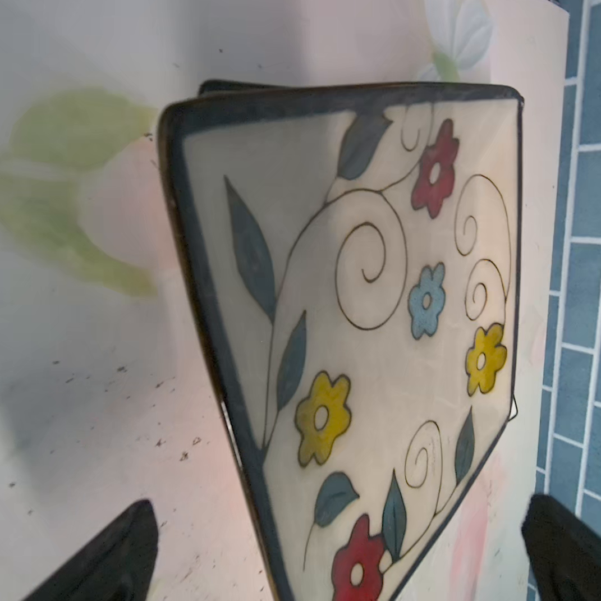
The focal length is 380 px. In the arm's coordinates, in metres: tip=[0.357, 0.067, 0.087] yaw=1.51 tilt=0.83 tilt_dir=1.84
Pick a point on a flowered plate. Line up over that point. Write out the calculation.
Flowered plate: at (345, 195)
Where the gripper would land: (261, 457)
Gap right in the picture ≈ 0.044 m
Gap up in the picture ≈ 0.073 m
Picture right, in the arm's axes = (cos(yaw), sin(yaw)) = (cos(1.51), sin(1.51)) = (0.061, 0.998)
Picture up, in the arm's axes = (-sin(yaw), cos(yaw)) = (-0.998, 0.061)
Move = gap right × picture right + gap up × picture up = 0.044 × (0.061, 0.998) + 0.073 × (-0.998, 0.061) = (-0.070, 0.048) m
New position = tip + move = (0.357, 0.067) + (-0.070, 0.048) = (0.287, 0.115) m
Distance to move = √((-0.070)² + 0.048²) = 0.085 m
Lined up already (within 0.02 m)? 0.085 ≥ 0.02, so no
